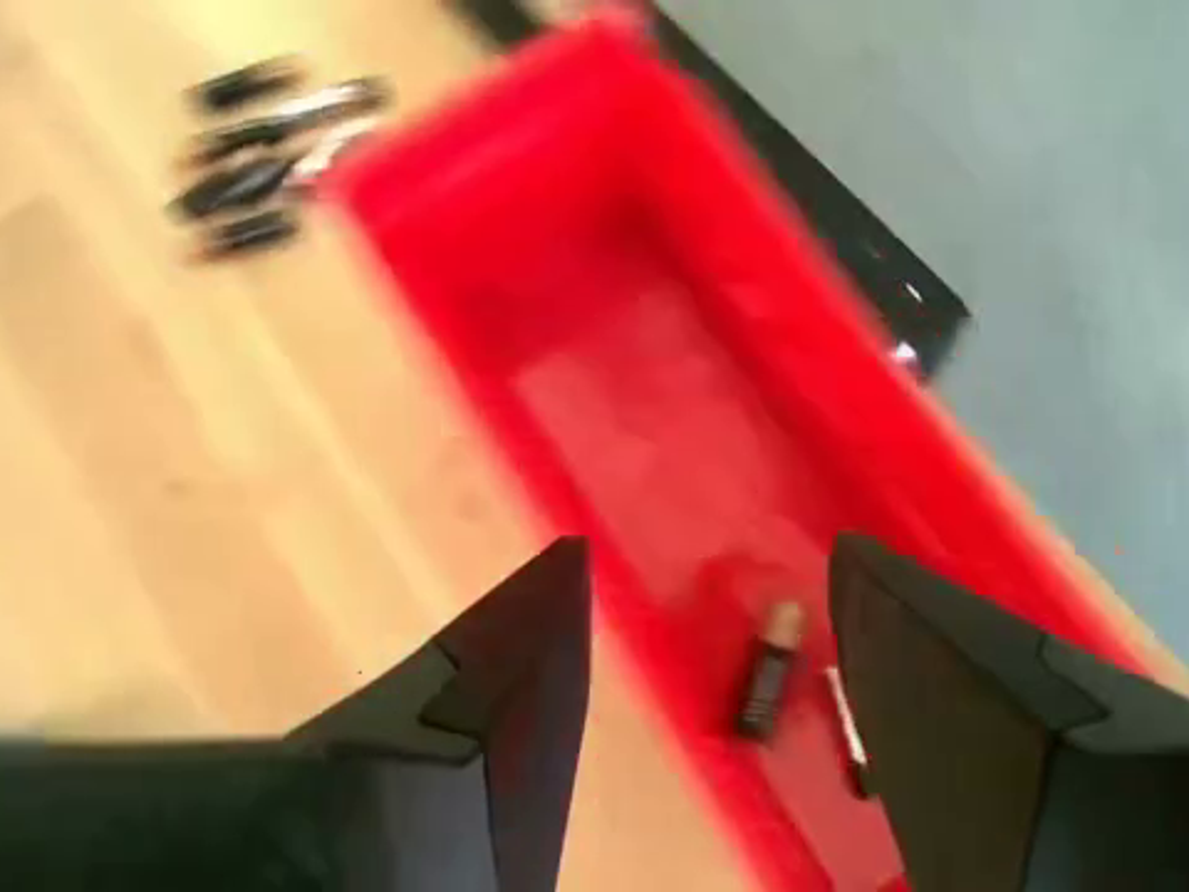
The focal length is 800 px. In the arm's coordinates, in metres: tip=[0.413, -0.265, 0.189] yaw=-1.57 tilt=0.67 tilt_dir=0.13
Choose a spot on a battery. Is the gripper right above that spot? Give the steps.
Battery: pixel (769, 667)
Where the gripper would land: (718, 651)
Offset right in the picture ≈ 0.018 m
Offset up in the picture ≈ -0.006 m
Picture right, in the arm's axes = (cos(yaw), sin(yaw)) = (cos(-1.57), sin(-1.57)) = (0.001, -1.000)
Picture up, in the arm's axes = (-sin(yaw), cos(yaw)) = (1.000, 0.001)
Move = offset right × picture right + offset up × picture up = 0.018 × (0.001, -1.000) + (-0.006) × (1.000, 0.001) = (-0.006, -0.018) m
Target = tip + move = (0.413, -0.265) + (-0.006, -0.018) = (0.407, -0.283) m
Distance to move = √((-0.006)² + (-0.018)²) = 0.019 m
Lined up (within 0.02 m)? 0.019 < 0.02, so yes
